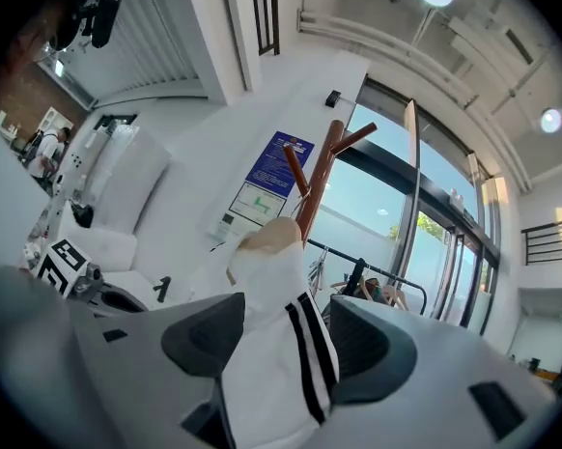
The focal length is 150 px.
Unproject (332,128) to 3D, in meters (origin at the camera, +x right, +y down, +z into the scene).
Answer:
(0.113, -0.212, 0.276)

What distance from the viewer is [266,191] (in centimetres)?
88.4

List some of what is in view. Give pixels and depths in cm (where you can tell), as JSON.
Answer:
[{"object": "hanger", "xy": [268, 237]}, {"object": "rack", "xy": [316, 179], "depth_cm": 25.3}, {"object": "striped cloth", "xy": [279, 356]}]

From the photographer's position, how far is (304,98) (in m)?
1.041

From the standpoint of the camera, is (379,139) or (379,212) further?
(379,139)

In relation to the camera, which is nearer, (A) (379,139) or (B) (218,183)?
(B) (218,183)

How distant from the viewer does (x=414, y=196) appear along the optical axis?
115.0 cm

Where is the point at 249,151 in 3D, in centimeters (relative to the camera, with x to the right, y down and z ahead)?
(-22.4, -51.5, 95.0)

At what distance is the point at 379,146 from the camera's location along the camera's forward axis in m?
1.218

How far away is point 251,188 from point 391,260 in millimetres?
1367

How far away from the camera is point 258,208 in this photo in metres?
0.867

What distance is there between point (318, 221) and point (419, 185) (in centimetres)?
120.6

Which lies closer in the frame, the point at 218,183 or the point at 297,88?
the point at 218,183

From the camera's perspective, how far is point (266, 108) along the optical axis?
1.032 meters

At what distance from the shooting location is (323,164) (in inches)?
10.14

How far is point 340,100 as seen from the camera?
1.036 m

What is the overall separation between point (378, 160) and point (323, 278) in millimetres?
1280

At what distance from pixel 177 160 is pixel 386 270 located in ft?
6.663
